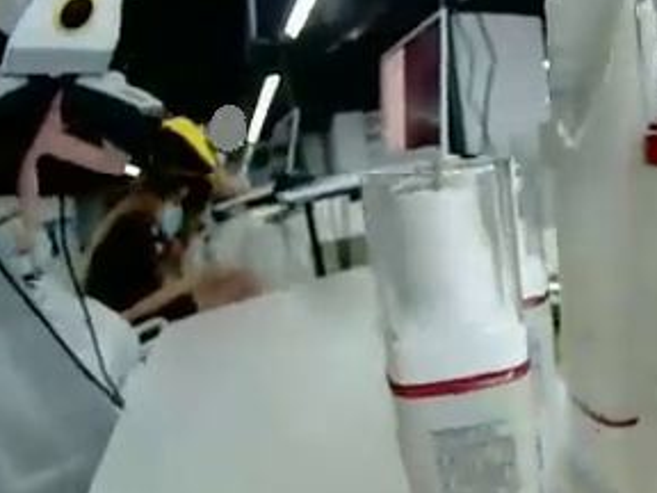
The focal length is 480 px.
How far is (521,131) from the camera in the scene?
179.88 inches

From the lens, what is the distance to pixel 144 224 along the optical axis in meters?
1.783

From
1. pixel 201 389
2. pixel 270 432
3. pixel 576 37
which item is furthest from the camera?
pixel 201 389

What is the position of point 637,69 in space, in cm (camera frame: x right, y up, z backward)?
(7.7, 5.4, -10.6)

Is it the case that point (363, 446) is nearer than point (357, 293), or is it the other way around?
point (363, 446)

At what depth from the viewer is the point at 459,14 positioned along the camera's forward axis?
4.585 metres

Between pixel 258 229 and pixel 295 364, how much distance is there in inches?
60.57

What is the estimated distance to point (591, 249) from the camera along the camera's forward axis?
130 millimetres

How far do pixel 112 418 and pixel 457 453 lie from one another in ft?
1.091

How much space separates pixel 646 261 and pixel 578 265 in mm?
37

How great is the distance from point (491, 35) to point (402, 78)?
4.435 metres

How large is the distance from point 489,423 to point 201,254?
6.386 feet

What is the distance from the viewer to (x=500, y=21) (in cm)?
458.6

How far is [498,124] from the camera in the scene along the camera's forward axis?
456.0 centimetres

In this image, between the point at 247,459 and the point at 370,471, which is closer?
the point at 370,471

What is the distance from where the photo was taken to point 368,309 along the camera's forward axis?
456mm

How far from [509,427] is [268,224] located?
1788mm

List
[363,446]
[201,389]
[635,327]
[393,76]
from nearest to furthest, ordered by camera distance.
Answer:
1. [635,327]
2. [363,446]
3. [201,389]
4. [393,76]

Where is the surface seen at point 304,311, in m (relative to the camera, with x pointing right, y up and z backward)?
(-0.025, -0.067, -0.505)

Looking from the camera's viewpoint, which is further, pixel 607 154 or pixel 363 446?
pixel 363 446

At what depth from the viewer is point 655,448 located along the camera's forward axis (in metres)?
0.099

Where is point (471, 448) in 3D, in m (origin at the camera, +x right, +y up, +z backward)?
(0.027, -0.039, -0.085)

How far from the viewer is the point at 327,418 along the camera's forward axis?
0.254 m
